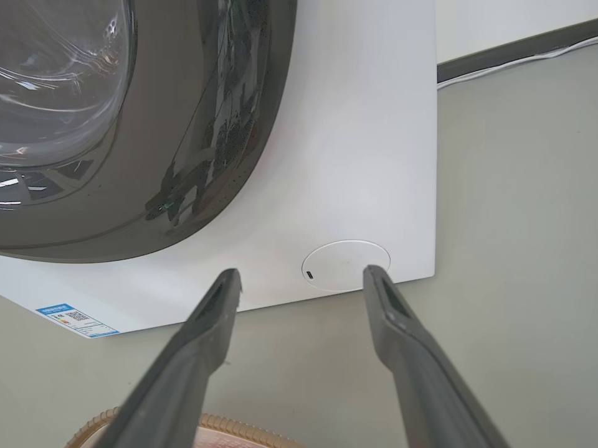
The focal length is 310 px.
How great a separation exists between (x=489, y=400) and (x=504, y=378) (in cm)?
3.1

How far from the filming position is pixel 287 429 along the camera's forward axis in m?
0.38

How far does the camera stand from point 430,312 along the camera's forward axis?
0.42 metres

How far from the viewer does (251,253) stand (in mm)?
369

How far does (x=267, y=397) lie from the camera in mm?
414

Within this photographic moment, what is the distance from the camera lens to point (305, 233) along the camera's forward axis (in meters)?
0.35

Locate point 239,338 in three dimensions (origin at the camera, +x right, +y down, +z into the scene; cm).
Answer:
(-9.4, 18.3, 48.4)

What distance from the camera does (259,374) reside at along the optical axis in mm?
437

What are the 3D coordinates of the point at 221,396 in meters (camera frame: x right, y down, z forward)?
(-0.111, 0.247, 0.433)

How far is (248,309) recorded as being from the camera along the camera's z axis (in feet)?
1.60

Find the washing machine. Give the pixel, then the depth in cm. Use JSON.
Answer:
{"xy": [335, 156], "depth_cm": 27.1}

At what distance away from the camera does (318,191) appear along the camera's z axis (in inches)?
11.85
